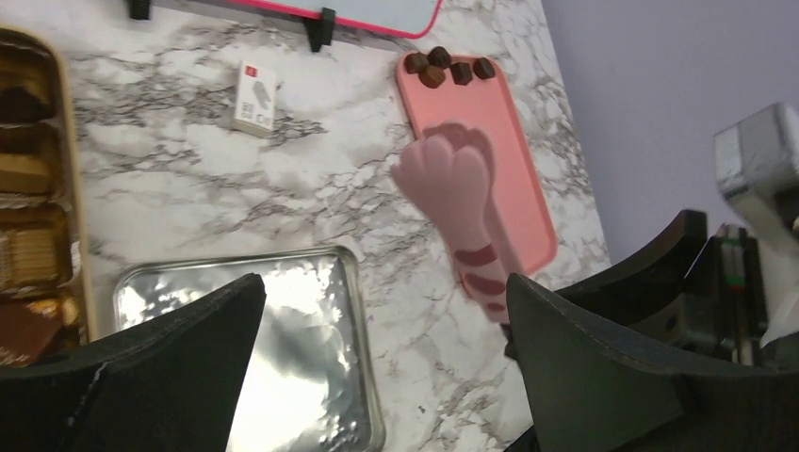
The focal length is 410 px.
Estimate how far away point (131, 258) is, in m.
0.266
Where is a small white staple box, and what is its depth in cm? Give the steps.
Location: (253, 115)
Edge pixels: (251, 134), (259, 65)
Span in the image = √((259 - 251)² + (134 - 65)²) = 69 px
Physical span ≈ 5.9 cm
Distance from the camera = focal length × physical span / span in the image = 410 × 5.9 / 69 = 35.1 cm
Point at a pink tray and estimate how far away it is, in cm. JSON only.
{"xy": [475, 104], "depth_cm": 55.6}
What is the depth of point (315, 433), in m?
0.322
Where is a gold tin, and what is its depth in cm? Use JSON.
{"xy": [42, 228], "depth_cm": 21.7}
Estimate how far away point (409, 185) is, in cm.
18.6
